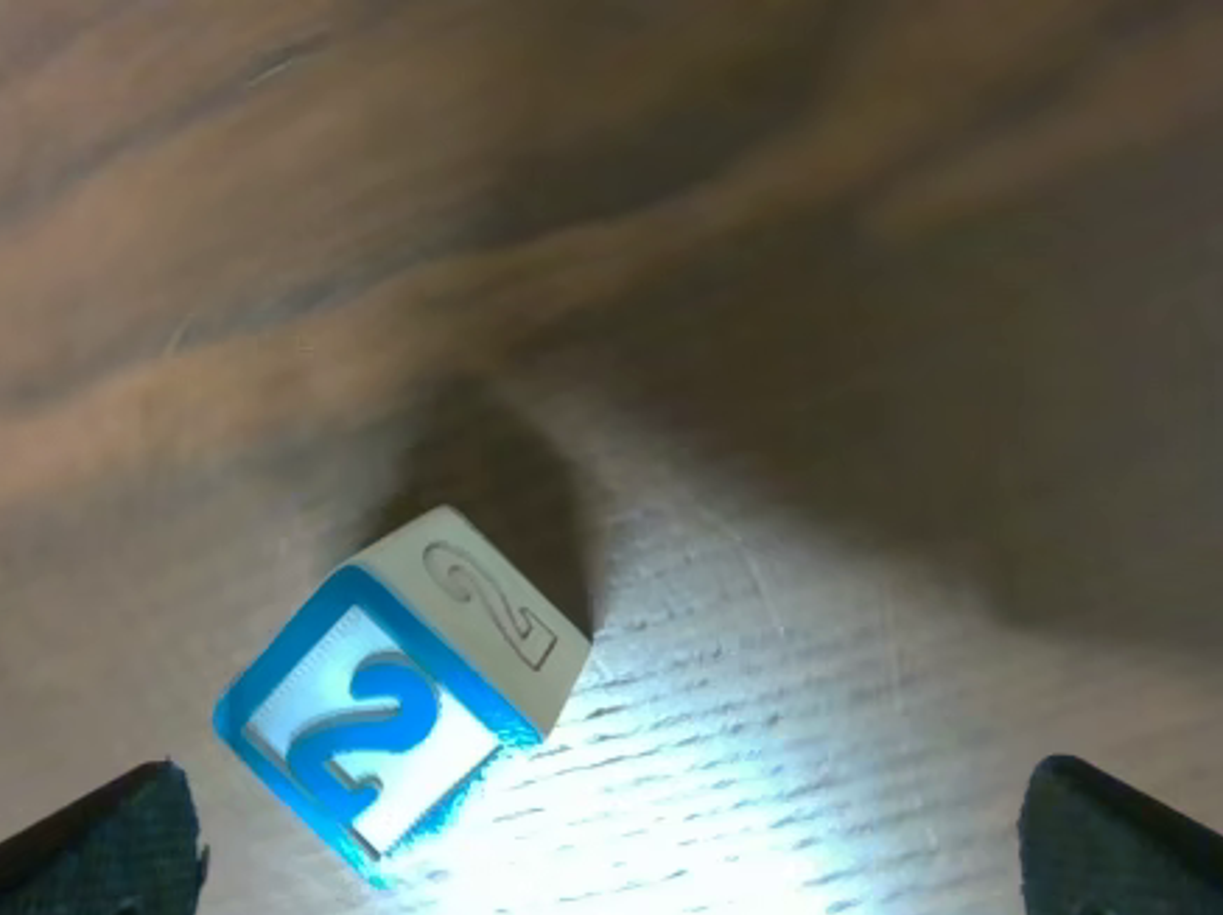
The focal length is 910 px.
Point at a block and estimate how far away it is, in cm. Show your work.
Position in the image: (415, 675)
Edges: (288, 805), (519, 574)
Size in pixels = √((519 - 288)² + (805 - 574)²) = 327 px
Actual size ≈ 3.8 cm
Distance from the camera = focal length × actual size / size in pixels = 910 × 3.8 / 327 = 10.6 cm
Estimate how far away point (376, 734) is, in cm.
9.9
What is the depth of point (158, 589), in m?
0.137
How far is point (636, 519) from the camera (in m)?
0.121
